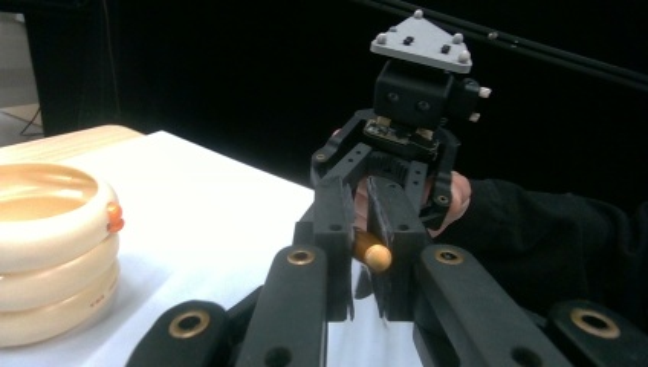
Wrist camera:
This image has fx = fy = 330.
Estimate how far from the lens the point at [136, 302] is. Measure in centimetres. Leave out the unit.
28.1

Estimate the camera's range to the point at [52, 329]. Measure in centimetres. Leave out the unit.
22.7

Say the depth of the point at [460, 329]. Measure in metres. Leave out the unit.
0.053

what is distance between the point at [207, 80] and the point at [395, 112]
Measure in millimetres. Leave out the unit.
1075

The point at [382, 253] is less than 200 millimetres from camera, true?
yes

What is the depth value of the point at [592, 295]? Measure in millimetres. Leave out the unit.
364

